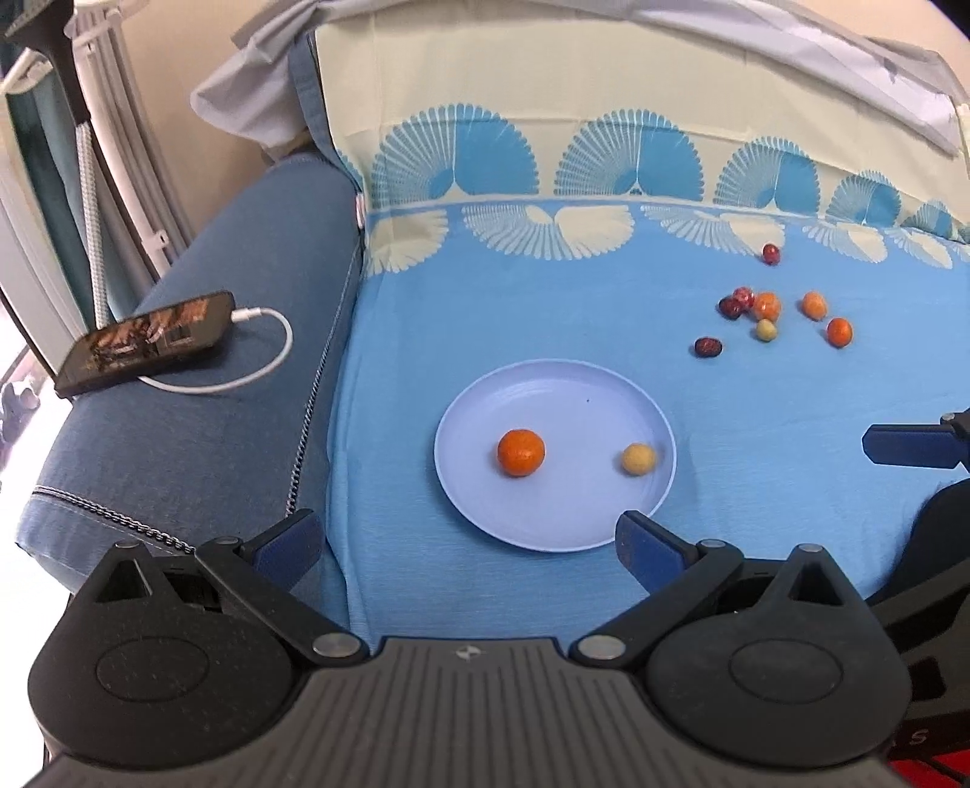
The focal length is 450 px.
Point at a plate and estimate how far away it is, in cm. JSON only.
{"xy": [584, 408], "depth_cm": 40.5}
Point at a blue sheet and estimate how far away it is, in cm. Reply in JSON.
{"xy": [769, 425], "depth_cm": 37.2}
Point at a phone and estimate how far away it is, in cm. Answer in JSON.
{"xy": [146, 343], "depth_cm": 26.8}
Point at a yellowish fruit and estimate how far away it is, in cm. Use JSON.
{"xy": [638, 460], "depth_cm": 34.5}
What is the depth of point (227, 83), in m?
0.48
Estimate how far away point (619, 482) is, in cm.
34.9
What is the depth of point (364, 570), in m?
0.31
